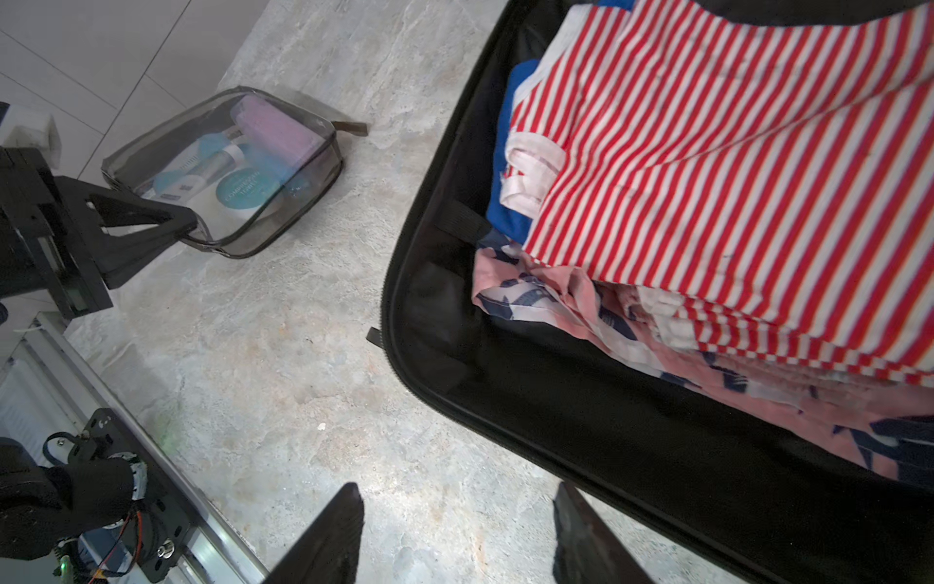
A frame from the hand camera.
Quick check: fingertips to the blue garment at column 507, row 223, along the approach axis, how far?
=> 19.6 cm
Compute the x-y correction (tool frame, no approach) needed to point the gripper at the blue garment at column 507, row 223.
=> Right 4.7 cm; up 3.0 cm
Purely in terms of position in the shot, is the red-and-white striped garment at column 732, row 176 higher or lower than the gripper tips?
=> Higher
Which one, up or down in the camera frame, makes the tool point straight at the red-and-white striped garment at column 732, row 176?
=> Up
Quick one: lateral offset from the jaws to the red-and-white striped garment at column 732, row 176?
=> Right 17.7 cm
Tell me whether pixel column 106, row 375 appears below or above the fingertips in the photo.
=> Above
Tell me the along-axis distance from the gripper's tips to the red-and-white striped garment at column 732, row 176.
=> 15.2 cm
